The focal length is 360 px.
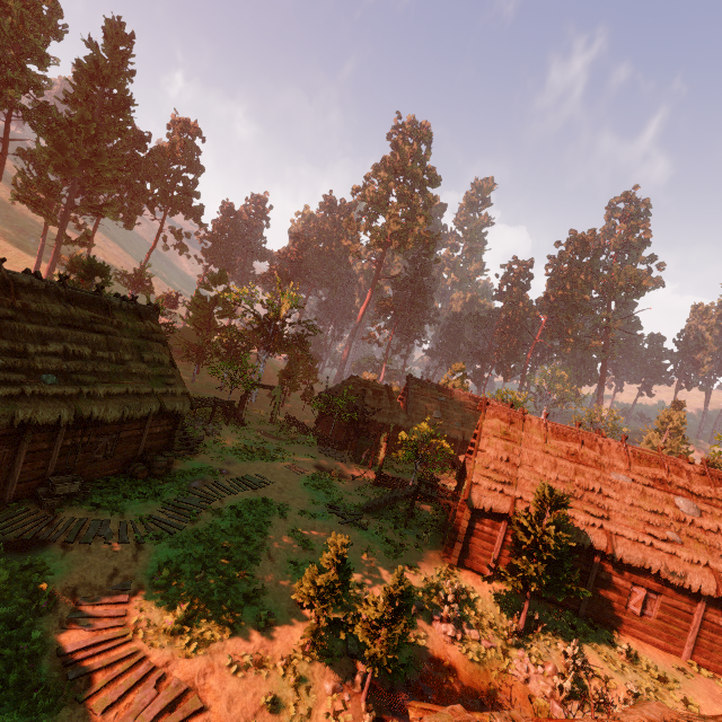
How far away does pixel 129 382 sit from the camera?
54.4ft

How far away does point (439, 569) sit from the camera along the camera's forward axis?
17109mm

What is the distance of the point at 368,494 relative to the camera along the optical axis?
23375 millimetres

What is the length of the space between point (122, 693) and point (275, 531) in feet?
26.1

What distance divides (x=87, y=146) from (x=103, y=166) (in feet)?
11.0

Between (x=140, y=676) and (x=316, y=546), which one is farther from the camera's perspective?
(x=316, y=546)

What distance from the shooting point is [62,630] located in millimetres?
9305

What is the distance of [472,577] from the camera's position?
17078mm

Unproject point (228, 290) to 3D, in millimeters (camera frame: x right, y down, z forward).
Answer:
(-17384, -9247, 47344)

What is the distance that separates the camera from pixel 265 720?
29.2 ft

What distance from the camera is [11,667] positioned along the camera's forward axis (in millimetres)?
8117

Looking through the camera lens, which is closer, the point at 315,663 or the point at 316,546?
the point at 315,663

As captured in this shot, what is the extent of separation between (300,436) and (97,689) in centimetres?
2462

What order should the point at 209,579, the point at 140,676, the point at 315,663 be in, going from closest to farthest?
the point at 140,676 → the point at 315,663 → the point at 209,579

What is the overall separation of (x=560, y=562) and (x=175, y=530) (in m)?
15.4

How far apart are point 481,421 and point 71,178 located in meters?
54.1

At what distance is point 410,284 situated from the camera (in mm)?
71062

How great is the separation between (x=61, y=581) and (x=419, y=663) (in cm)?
1153

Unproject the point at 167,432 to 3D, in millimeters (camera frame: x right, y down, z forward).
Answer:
(-10233, 3789, 19094)

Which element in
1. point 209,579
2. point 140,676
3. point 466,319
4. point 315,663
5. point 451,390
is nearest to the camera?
point 140,676

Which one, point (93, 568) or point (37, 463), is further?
point (37, 463)

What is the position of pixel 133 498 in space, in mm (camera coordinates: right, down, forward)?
(-9578, 5775, 15211)

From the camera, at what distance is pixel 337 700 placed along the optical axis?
984 centimetres
